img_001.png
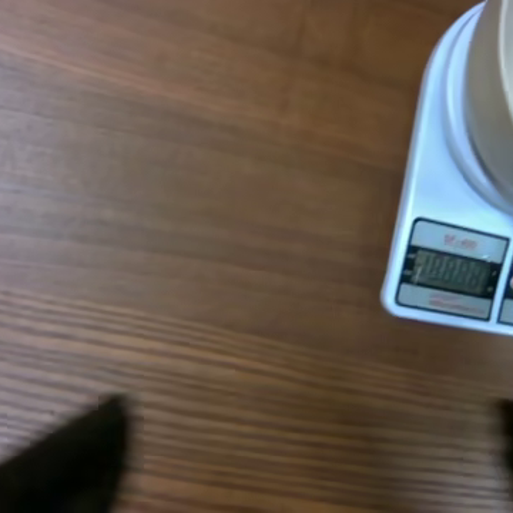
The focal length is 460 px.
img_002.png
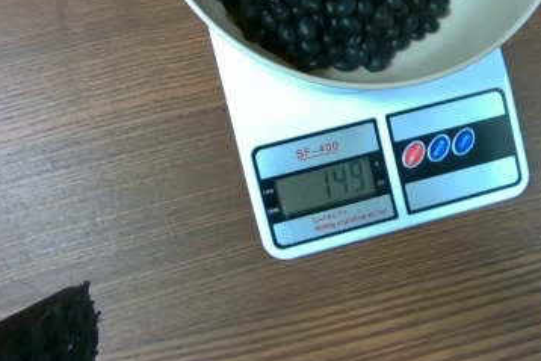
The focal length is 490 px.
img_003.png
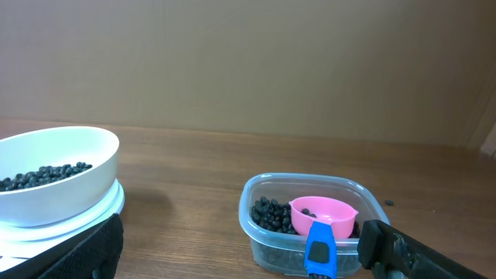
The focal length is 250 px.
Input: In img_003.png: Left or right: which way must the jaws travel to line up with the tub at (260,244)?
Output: Right
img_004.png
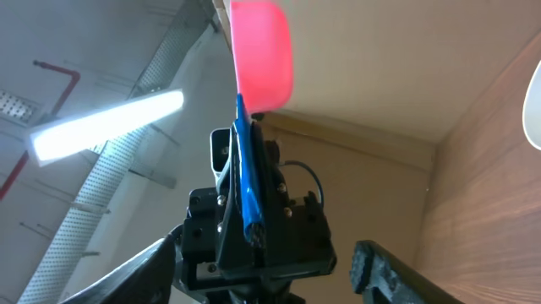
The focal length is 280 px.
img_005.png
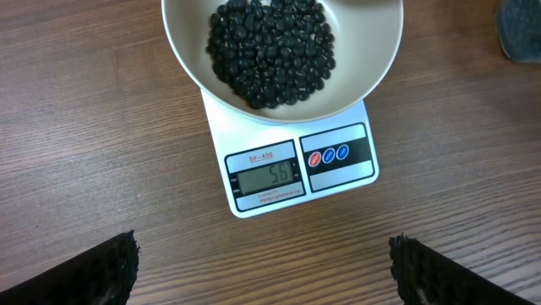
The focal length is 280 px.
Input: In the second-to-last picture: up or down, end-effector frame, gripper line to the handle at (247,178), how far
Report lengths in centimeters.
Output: 0.4 cm up
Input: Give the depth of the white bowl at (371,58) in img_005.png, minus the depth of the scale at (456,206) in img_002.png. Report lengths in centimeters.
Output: -5.9 cm
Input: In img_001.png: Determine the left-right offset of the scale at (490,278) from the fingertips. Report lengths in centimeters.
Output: 10.5 cm to the right
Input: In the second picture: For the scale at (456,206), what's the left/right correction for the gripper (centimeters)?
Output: 6.7 cm to the right
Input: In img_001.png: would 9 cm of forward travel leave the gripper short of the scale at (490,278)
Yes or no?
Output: Yes
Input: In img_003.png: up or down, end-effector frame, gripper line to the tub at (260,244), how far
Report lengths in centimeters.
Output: 14.2 cm down
